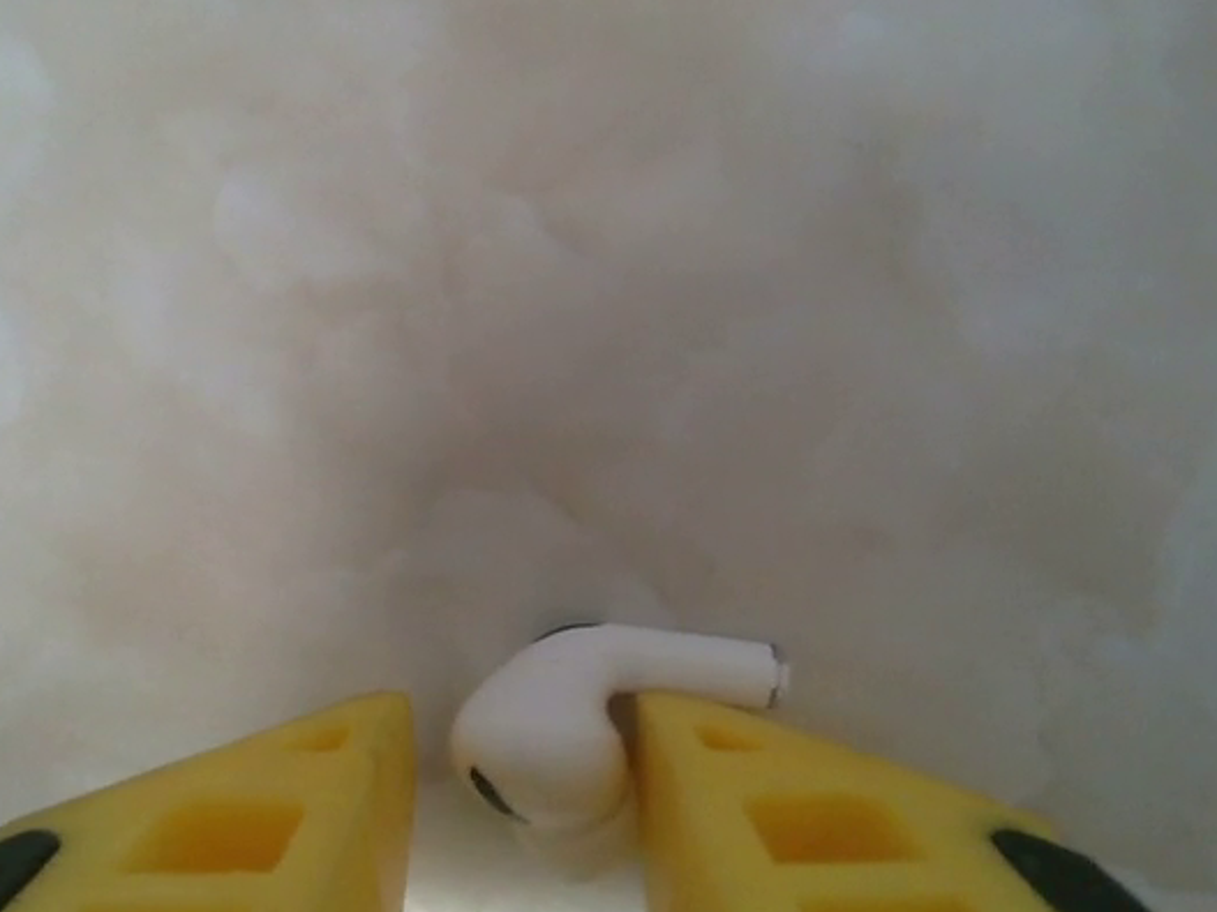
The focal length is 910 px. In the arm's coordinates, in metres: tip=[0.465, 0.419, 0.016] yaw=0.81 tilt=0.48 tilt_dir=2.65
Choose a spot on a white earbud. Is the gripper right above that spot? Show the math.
White earbud: pixel (536, 742)
Spot straight below the gripper: (526, 736)
Error right in the image ≈ 0.002 m
Error up in the image ≈ 0.002 m
Image right, in the arm's axes = (cos(yaw), sin(yaw)) = (cos(0.81), sin(0.81)) = (0.689, 0.724)
Image up, in the arm's axes = (-sin(yaw), cos(yaw)) = (-0.724, 0.689)
Move = error right · image right + error up · image up = 0.002 · (0.689, 0.724) + 0.002 · (-0.724, 0.689) = (0.000, 0.003) m
Target = tip + move = (0.465, 0.419) + (0.000, 0.003) = (0.465, 0.422) m
Distance to move = √(0.000² + 0.003²) = 0.003 m
Lined up (within 0.02 m)? 0.003 < 0.02, so yes
